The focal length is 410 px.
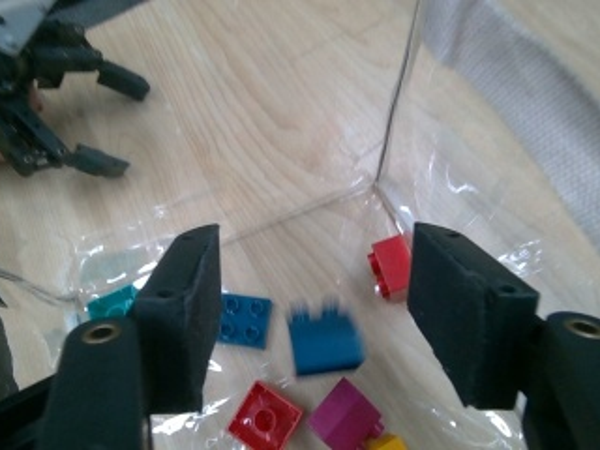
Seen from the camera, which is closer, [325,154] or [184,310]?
[184,310]

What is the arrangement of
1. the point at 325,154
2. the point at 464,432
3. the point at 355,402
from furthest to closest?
1. the point at 325,154
2. the point at 464,432
3. the point at 355,402

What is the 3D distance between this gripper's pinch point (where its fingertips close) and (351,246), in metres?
0.17

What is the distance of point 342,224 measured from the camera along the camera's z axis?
0.29 m

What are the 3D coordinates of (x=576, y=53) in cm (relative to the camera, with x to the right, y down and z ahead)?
(22.3, -13.9, 33.8)

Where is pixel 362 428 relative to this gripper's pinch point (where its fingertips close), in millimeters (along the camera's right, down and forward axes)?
(29, 99, 99)

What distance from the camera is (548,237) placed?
277 millimetres

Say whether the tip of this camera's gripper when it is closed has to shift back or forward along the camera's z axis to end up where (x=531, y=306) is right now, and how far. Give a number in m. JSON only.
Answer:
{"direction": "back", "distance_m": 0.041}

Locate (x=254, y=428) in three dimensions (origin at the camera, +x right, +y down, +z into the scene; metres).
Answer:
(-0.026, 0.114, 0.226)

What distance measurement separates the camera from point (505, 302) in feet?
0.23

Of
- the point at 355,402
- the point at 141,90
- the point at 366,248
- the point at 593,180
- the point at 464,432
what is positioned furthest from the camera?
the point at 141,90

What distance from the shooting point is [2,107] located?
26.2cm

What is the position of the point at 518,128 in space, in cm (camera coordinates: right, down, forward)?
(7.6, -3.4, 14.6)

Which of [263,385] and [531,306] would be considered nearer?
[531,306]

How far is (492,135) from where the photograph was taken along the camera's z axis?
0.31 metres

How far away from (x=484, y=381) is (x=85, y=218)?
12.04 inches

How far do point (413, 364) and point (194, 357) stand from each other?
8.09 inches

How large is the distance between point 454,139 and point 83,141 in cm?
30.1

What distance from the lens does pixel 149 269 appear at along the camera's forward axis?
285mm

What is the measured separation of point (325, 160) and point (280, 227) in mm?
64

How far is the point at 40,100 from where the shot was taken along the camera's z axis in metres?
0.35

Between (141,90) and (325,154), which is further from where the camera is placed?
(141,90)

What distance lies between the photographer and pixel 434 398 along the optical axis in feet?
0.79

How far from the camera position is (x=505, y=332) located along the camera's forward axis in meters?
0.07

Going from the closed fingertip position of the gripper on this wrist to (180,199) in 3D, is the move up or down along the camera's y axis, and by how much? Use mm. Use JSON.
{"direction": "up", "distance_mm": 26}

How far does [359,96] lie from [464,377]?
0.29 m

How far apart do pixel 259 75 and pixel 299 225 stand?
0.482ft
